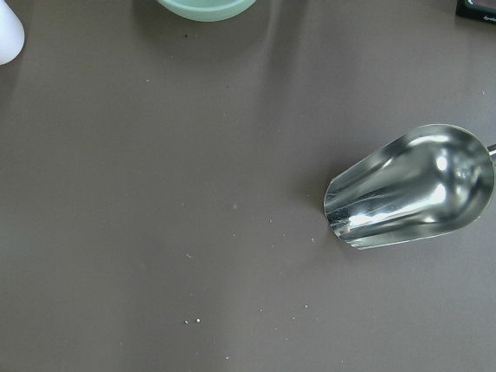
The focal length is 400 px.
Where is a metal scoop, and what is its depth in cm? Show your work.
Position in the image: (409, 186)
Opposite edges: (427, 125), (448, 233)
Apparent size = √((448 - 427)² + (233 - 125)²) = 110 px
Physical size ≈ 9.9 cm
Distance from the camera = focal length · physical size / apparent size = 400 · 9.9 / 110 = 36.0 cm
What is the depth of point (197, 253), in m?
0.380
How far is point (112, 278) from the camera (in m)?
0.376
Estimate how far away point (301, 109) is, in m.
0.394
